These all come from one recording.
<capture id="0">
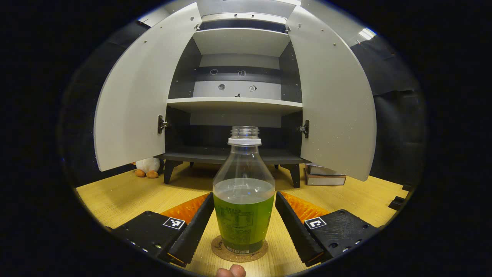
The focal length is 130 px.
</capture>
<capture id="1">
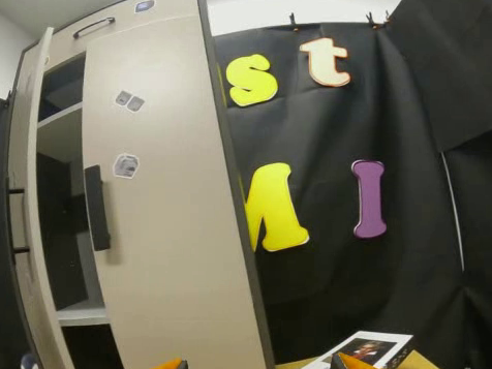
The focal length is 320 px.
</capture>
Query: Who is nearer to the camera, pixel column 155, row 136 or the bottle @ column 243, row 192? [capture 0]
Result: the bottle @ column 243, row 192
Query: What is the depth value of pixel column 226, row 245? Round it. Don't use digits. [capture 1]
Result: forty-four centimetres
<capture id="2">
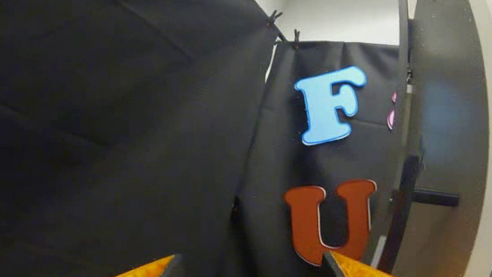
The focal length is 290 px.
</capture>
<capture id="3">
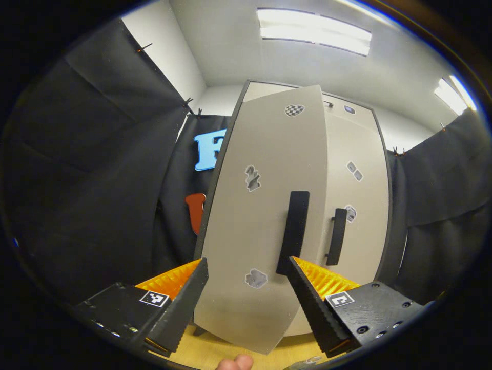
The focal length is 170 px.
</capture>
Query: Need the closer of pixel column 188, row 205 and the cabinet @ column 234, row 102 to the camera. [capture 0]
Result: pixel column 188, row 205
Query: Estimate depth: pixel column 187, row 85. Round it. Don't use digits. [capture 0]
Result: forty-eight centimetres
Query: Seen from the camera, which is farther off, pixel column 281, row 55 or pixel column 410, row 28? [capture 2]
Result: pixel column 281, row 55
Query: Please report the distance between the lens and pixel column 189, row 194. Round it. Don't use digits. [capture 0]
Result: thirty-three centimetres
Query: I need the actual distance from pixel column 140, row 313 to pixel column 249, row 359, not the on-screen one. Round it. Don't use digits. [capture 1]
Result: nineteen centimetres
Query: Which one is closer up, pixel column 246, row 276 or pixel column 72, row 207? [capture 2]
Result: pixel column 72, row 207
